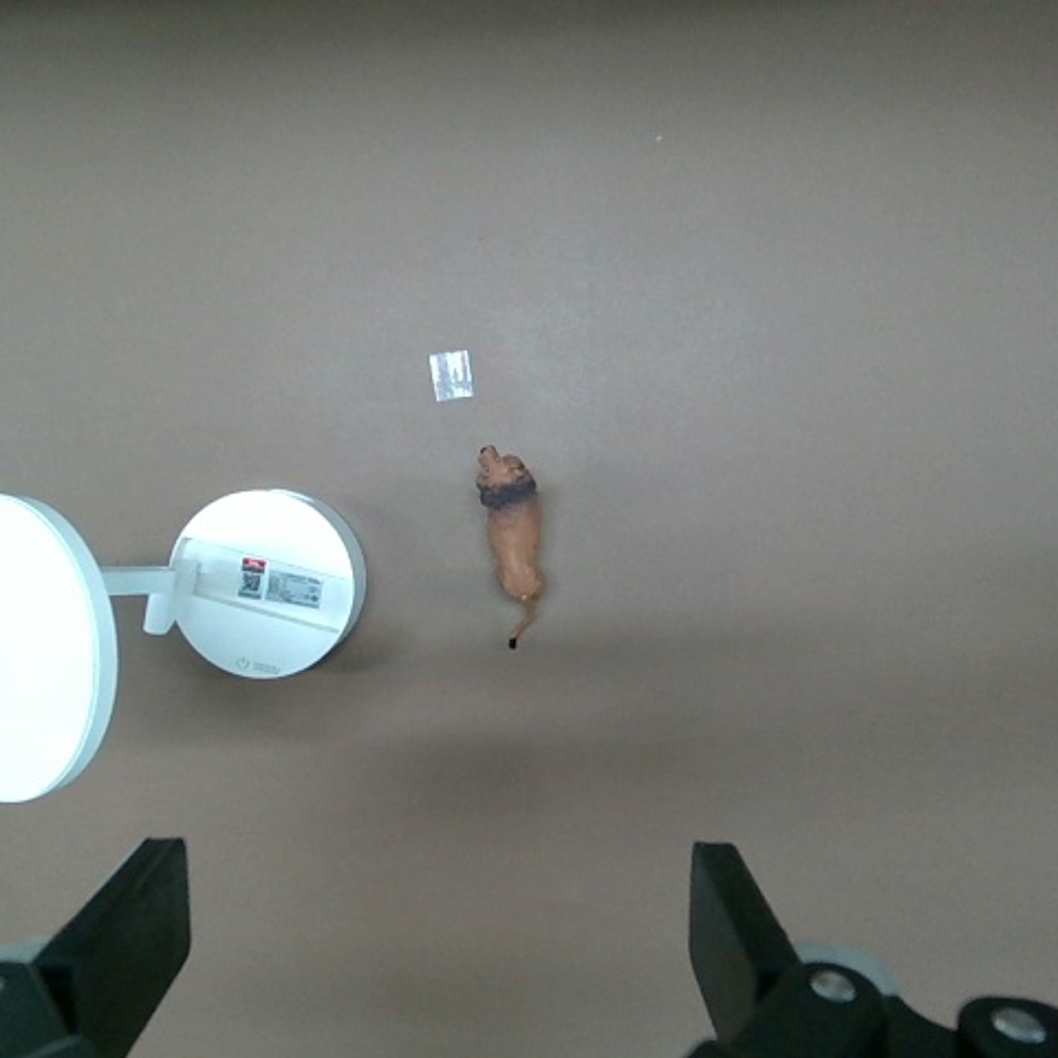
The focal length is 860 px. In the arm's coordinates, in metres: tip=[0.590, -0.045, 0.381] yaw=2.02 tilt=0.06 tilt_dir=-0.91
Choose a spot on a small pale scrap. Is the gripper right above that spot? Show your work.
Small pale scrap: at (452, 380)
Where the gripper would land: (515, 579)
Error right in the image ≈ -0.038 m
Error up in the image ≈ 0.125 m
Image right, in the arm's axes = (cos(yaw), sin(yaw)) = (cos(2.02), sin(2.02)) = (-0.434, 0.901)
Image up, in the arm's axes = (-sin(yaw), cos(yaw)) = (-0.901, -0.434)
Move = error right × image right + error up × image up = -0.038 × (-0.434, 0.901) + 0.125 × (-0.901, -0.434) = (-0.096, -0.088) m
Goal = tip + move = (0.590, -0.045) + (-0.096, -0.088) = (0.494, -0.133) m
Distance to move = √((-0.096)² + (-0.088)²) = 0.130 m
Lined up (within 0.02 m)? 0.130 ≥ 0.02, so no
